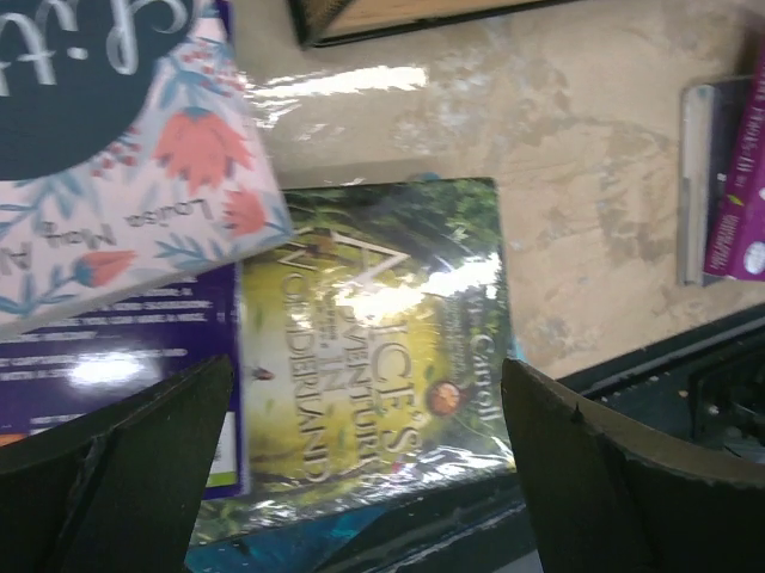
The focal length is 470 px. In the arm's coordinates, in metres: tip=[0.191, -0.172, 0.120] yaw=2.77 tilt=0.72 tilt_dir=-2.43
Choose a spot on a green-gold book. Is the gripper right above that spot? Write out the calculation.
Green-gold book: pixel (378, 334)
Where the gripper would land: (314, 315)
Offset right in the image: about 0.028 m
Offset up in the image: about -0.011 m
Image right, in the arm's axes = (cos(yaw), sin(yaw)) = (cos(2.77), sin(2.77)) = (-0.932, 0.363)
Image up, in the arm's axes = (-sin(yaw), cos(yaw)) = (-0.363, -0.932)
Move = offset right * image right + offset up * image up = 0.028 * (-0.932, 0.363) + (-0.011) * (-0.363, -0.932) = (-0.022, 0.020) m
New position = tip + move = (0.191, -0.172) + (-0.022, 0.020) = (0.169, -0.152) m
Length of the move = sqrt((-0.022)^2 + 0.020^2) = 0.030 m
Lined up (within 0.02 m)? 0.030 >= 0.02, so no
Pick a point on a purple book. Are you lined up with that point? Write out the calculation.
Purple book: pixel (736, 244)
Where the gripper would land: (314, 315)
Offset right in the image: about 0.309 m
Offset up in the image: about 0.019 m
Image right, in the arm's axes = (cos(yaw), sin(yaw)) = (cos(2.77), sin(2.77)) = (-0.932, 0.363)
Image up, in the arm's axes = (-sin(yaw), cos(yaw)) = (-0.363, -0.932)
Move = offset right * image right + offset up * image up = 0.309 * (-0.932, 0.363) + 0.019 * (-0.363, -0.932) = (-0.295, 0.094) m
New position = tip + move = (0.191, -0.172) + (-0.295, 0.094) = (-0.104, -0.078) m
Length of the move = sqrt((-0.295)^2 + 0.094^2) = 0.310 m
Lined up (within 0.02 m)? 0.310 >= 0.02, so no
